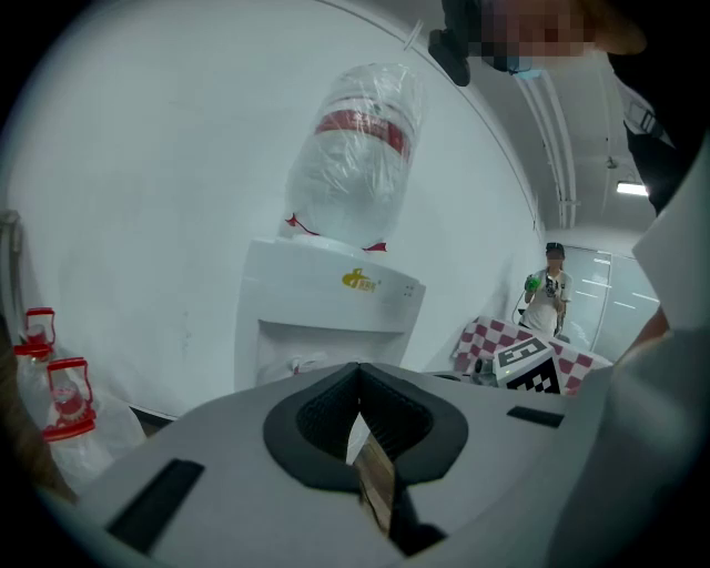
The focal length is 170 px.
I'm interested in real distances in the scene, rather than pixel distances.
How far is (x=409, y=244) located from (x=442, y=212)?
0.791ft

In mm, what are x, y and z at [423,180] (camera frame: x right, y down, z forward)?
(267, -408, 574)

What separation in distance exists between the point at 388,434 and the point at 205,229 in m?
0.505

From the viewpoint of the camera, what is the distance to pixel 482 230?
2.714ft

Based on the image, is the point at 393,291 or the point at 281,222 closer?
the point at 393,291

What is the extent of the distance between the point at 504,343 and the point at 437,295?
1.691ft

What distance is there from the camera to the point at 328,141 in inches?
8.91

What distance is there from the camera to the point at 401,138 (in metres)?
0.245

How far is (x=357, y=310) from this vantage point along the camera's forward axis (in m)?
0.232

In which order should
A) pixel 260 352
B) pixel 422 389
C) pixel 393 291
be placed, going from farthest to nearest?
pixel 393 291 → pixel 260 352 → pixel 422 389

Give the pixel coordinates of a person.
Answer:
(550,298)

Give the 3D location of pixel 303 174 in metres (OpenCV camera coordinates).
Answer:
(-0.086, -0.181, 0.244)

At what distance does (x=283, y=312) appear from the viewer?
0.188 meters

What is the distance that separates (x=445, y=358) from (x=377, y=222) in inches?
39.26

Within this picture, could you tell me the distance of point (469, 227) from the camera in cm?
76.3

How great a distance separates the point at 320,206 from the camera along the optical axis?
0.262m

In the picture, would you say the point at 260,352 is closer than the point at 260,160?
Yes

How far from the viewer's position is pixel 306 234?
0.284 m
